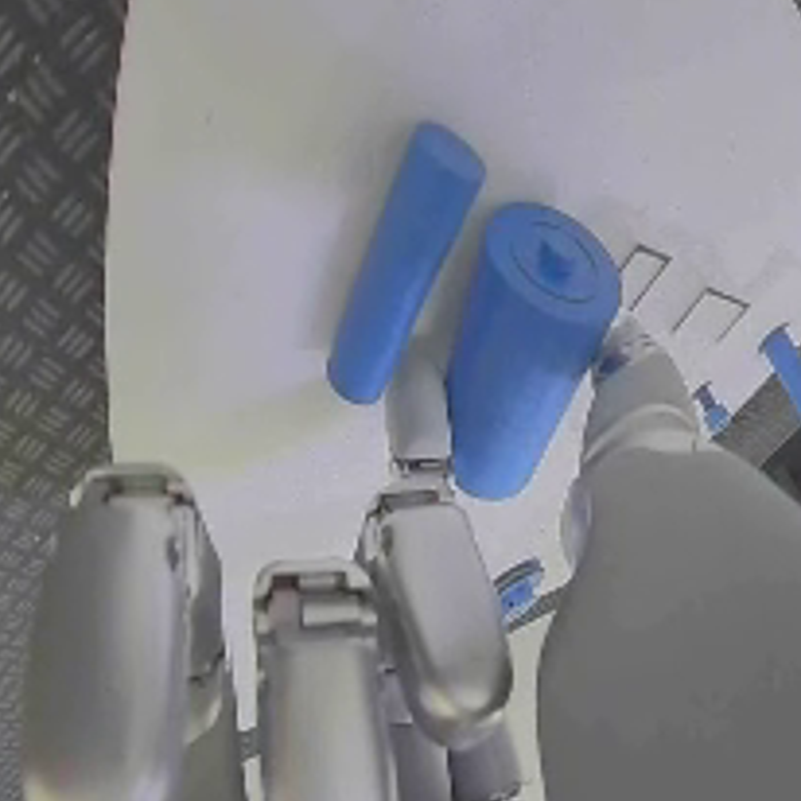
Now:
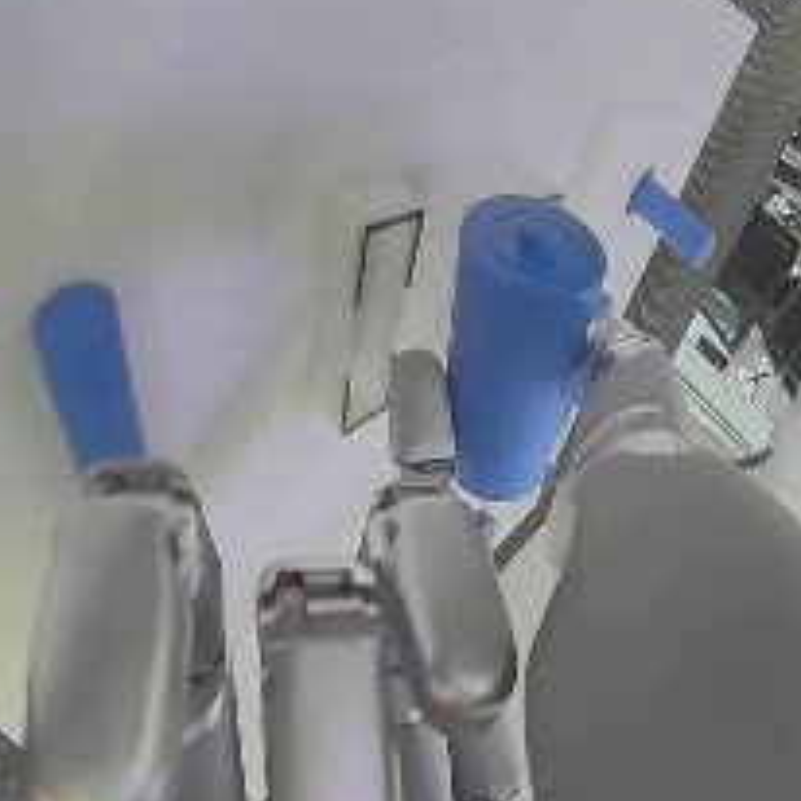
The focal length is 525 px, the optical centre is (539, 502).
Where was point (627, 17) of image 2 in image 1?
out of view
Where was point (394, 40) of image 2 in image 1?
[700, 116]
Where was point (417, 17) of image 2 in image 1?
[719, 109]
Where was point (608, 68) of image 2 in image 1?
[795, 222]
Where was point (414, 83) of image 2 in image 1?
[694, 156]
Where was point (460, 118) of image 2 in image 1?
[704, 202]
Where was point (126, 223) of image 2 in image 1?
[499, 109]
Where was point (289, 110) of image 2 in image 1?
[626, 117]
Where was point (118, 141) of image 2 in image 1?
[531, 44]
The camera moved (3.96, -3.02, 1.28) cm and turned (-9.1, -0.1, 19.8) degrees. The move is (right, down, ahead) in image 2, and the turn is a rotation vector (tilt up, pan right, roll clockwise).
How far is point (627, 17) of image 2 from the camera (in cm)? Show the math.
Same point in image 1: out of view, so can't triangulate
Depth by eye ≈ 15.0 cm
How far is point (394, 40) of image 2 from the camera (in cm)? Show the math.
Same point in image 1: (700, 116)
Lens distortion: too large to triangulate
Depth by eye ≈ 9.2 cm
